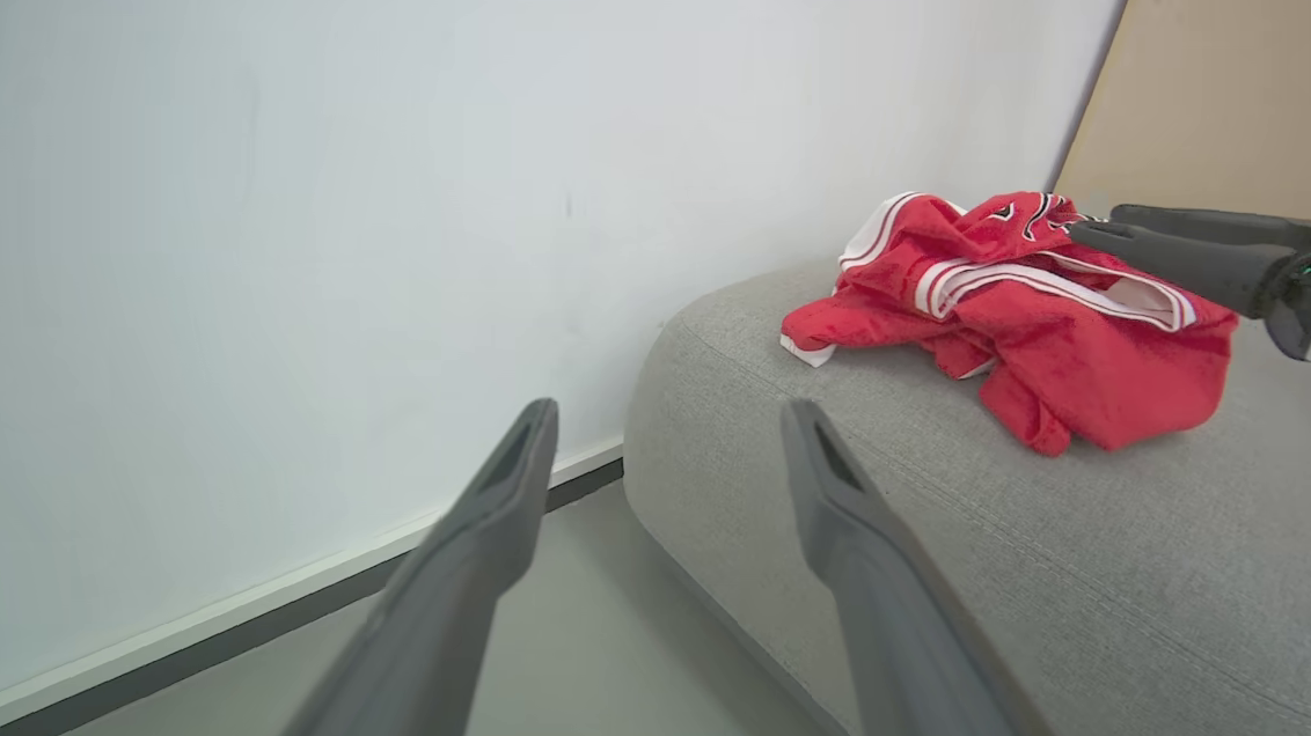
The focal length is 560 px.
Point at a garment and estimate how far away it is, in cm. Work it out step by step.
Position in the image: (1098, 346)
Edges: (848, 247), (1222, 390)
Span in pixels = sqrt((1222 - 848)^2 + (390 - 247)^2) = 400 px
Physical span ≈ 25.9 cm
Depth = focal length * physical span / span in pixels = 560 * 25.9 / 400 = 36.3 cm
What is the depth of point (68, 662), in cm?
42.3
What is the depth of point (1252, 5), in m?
0.861
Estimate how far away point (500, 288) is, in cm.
53.3
